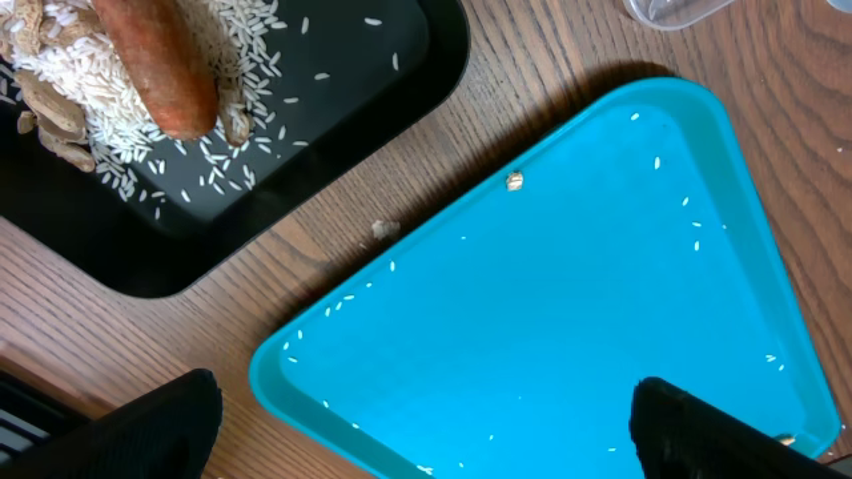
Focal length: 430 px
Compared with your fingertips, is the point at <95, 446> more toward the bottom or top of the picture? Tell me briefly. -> The point at <95, 446> is closer to the bottom edge than the fingertips.
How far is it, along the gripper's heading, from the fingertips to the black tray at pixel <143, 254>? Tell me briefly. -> Roughly 0.11 m.
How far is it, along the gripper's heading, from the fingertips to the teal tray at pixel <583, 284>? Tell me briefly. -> Roughly 0.15 m.
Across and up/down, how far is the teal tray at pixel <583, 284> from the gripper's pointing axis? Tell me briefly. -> Shift 0.10 m to the right and 0.07 m down.
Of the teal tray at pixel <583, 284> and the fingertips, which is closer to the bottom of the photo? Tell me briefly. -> The fingertips are closer to the bottom edge than the teal tray at pixel <583, 284>.
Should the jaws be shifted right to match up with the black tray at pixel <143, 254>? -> No.
